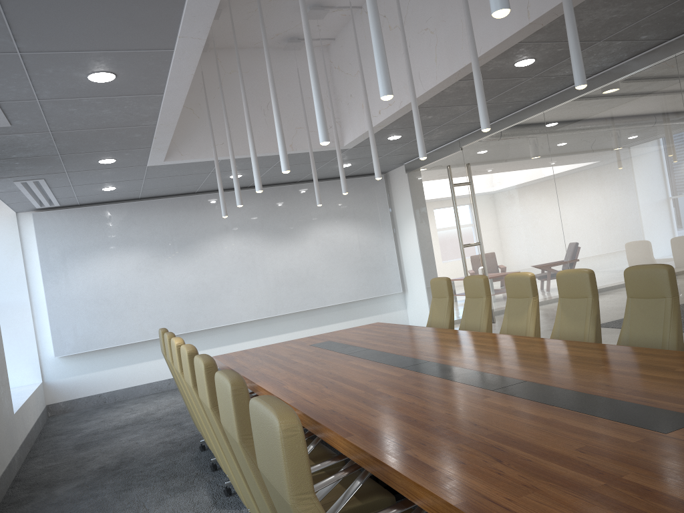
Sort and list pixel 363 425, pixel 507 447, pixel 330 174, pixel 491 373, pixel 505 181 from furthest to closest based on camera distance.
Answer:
1. pixel 330 174
2. pixel 505 181
3. pixel 491 373
4. pixel 363 425
5. pixel 507 447

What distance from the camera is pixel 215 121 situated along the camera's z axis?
814 cm

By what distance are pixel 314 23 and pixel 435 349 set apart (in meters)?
4.83

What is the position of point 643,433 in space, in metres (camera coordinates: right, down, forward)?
(1.27, 0.75, 2.50)

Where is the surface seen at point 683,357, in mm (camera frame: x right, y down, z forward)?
(2097, 621, 3635)

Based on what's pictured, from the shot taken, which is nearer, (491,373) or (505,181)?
(491,373)

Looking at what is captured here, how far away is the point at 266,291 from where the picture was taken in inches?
445

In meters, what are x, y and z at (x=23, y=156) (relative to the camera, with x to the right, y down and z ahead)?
(-3.50, -1.10, 6.50)

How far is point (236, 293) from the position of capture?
11094mm

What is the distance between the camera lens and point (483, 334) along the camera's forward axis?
5.73 metres

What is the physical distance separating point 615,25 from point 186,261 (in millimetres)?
7929

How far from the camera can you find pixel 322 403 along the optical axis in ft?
13.0

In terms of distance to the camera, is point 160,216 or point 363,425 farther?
point 160,216

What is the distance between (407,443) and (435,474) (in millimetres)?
456

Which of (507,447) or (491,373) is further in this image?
(491,373)

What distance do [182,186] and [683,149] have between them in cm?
738

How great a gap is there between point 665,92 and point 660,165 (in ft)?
2.51

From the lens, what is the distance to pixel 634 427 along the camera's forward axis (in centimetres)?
259

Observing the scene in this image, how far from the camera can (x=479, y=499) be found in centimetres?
211

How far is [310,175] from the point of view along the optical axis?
11.2m

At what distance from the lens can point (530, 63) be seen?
5955 millimetres

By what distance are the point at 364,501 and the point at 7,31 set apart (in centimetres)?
349

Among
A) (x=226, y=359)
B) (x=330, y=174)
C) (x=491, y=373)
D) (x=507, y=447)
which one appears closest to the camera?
(x=507, y=447)
